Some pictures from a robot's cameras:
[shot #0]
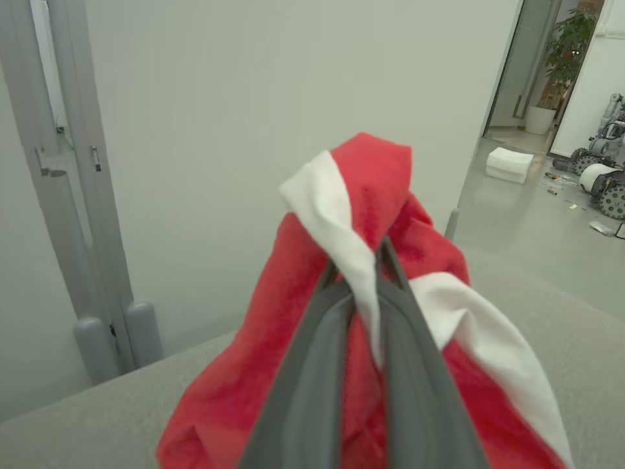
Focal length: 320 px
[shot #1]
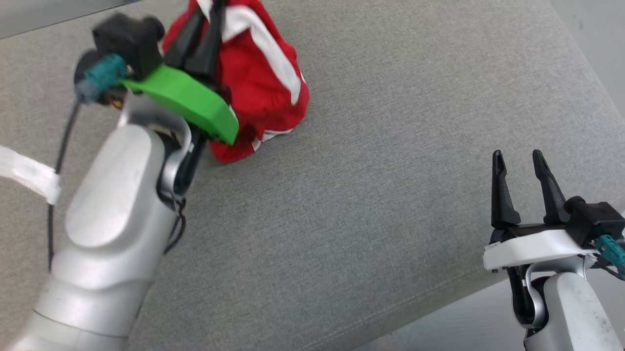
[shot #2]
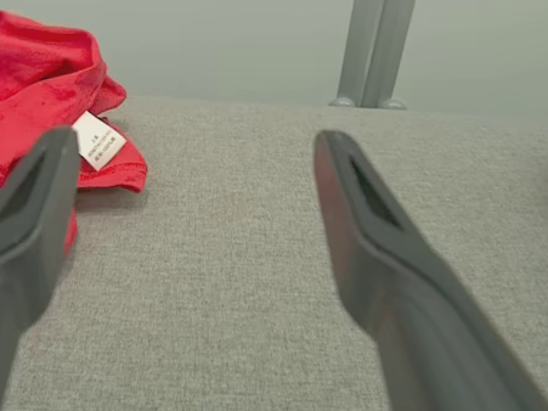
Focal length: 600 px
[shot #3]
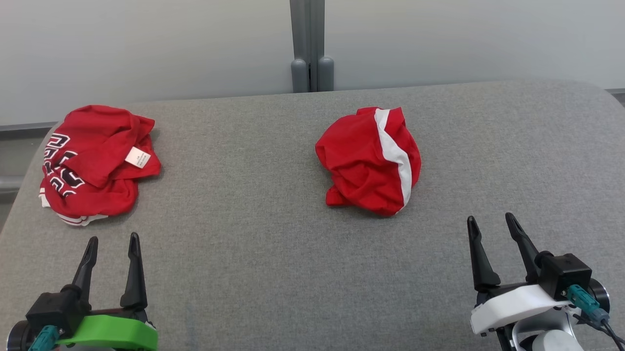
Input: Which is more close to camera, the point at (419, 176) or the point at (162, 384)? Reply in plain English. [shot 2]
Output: Going with the point at (162, 384).
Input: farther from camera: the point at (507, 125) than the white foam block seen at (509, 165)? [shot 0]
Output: Yes.
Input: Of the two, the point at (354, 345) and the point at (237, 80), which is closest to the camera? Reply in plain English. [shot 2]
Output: Closer: the point at (354, 345)
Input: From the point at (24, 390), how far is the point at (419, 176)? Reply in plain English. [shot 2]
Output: About 27.5 centimetres, straight-line.
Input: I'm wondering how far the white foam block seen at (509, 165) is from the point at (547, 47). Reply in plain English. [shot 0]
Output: I get 268.9 centimetres.
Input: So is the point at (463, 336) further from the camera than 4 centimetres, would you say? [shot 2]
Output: Yes.
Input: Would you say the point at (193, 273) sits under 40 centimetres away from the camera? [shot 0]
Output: No.
